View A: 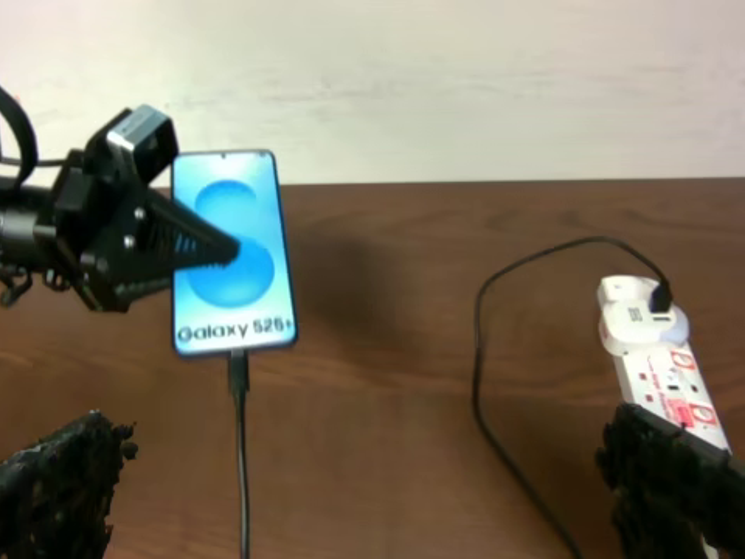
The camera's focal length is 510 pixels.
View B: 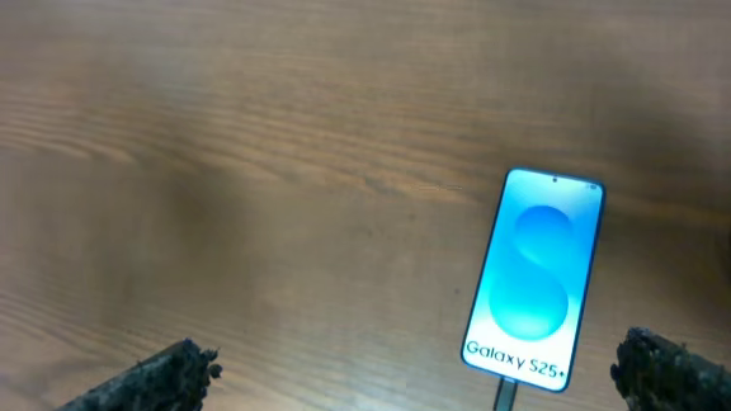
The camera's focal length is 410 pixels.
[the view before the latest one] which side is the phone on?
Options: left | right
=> left
